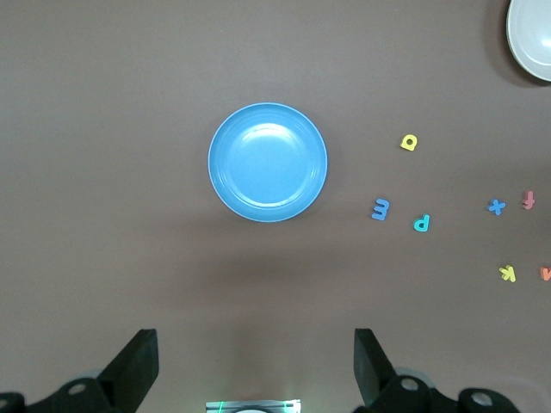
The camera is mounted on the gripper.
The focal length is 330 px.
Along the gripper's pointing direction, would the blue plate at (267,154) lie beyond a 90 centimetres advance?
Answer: nope
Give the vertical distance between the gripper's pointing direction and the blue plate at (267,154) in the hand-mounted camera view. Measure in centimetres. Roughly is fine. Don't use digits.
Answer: up twelve centimetres
